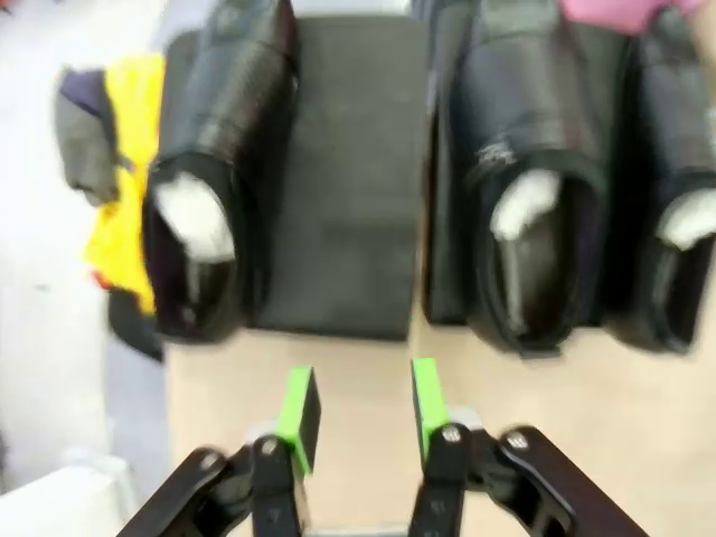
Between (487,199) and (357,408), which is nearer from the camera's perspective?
(487,199)

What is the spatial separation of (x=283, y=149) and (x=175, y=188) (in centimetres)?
8.5

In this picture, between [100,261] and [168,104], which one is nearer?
[168,104]

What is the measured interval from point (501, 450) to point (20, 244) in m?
2.240

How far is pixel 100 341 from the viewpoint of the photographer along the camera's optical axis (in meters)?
1.436

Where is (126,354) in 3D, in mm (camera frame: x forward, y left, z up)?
(1415, 921, -314)

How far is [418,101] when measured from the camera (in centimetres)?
26.9

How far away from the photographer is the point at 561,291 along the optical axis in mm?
220

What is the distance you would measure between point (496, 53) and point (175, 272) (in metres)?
0.258

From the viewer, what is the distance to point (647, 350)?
0.217m

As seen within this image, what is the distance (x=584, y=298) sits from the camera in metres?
0.213

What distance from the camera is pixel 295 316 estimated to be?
1.027 ft

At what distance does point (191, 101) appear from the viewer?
0.223m

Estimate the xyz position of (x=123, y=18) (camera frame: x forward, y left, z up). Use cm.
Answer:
(149.5, 117.8, 128.5)

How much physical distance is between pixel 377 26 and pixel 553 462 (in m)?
0.294

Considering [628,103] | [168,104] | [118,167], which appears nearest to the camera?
[628,103]

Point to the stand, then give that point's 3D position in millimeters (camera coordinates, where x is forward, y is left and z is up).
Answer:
(348, 201), at (291, 8, 53)

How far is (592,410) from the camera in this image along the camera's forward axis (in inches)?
13.72
